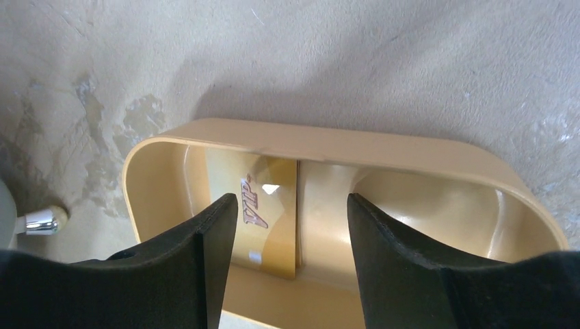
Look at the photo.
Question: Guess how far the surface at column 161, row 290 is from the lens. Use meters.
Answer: 0.06

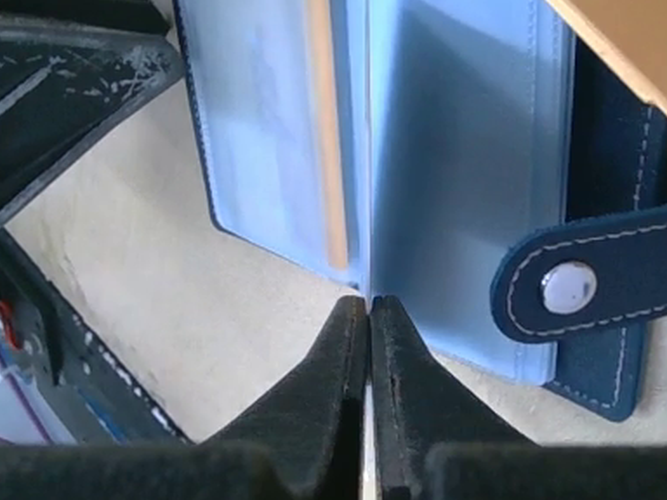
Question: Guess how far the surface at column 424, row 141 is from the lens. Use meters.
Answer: 0.16

